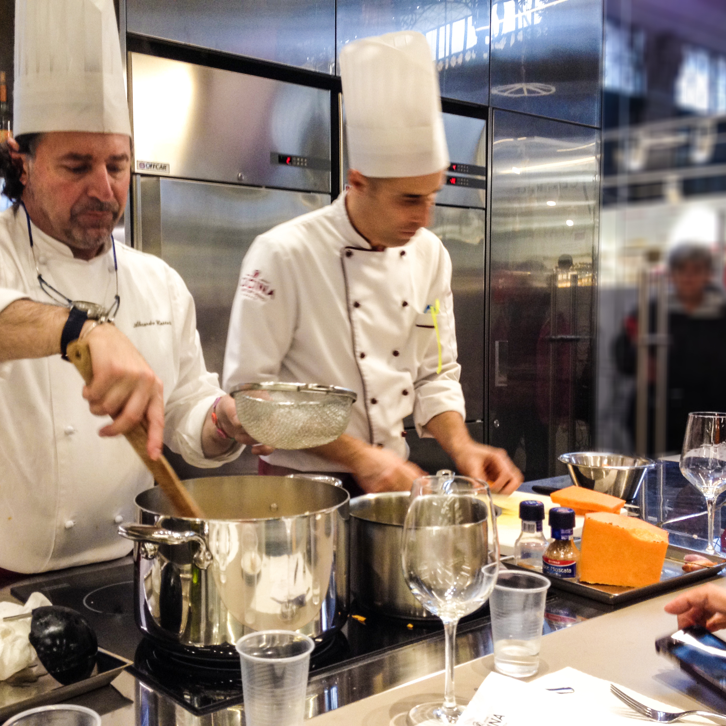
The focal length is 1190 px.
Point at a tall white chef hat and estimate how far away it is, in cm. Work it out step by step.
Location: (392, 105)
Endpoints: (381, 36), (404, 175)
Size in pixels = sqrt((404 - 381)**2 + (175 - 36)**2) = 141 px
Actual size ~ 28.4 cm
Distance = focal length * actual size / size in pixels = 1190 * 28.4 / 141 = 239.7 cm
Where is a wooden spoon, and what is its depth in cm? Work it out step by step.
Location: (139, 445)
Endpoints: (69, 345), (195, 517)
Size in pixels = sqrt((195 - 69)**2 + (517 - 345)**2) = 213 px
Actual size ~ 27.7 cm
Distance = focal length * actual size / size in pixels = 1190 * 27.7 / 213 = 154.8 cm
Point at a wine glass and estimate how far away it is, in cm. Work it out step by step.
Location: (711, 459)
Endpoints: (711, 411), (711, 554)
Size in pixels = 554 - 411 = 143 px
Actual size ~ 24.1 cm
Distance = focal length * actual size / size in pixels = 1190 * 24.1 / 143 = 200.6 cm
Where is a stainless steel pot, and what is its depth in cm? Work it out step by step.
Location: (241, 562)
Endpoints: (137, 583), (346, 540)
Size in pixels = sqrt((346 - 137)**2 + (583 - 540)**2) = 213 px
Actual size ~ 26.6 cm
Distance = focal length * actual size / size in pixels = 1190 * 26.6 / 213 = 148.6 cm
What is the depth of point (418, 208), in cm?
239.0
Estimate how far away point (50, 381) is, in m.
2.05
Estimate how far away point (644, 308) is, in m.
1.57
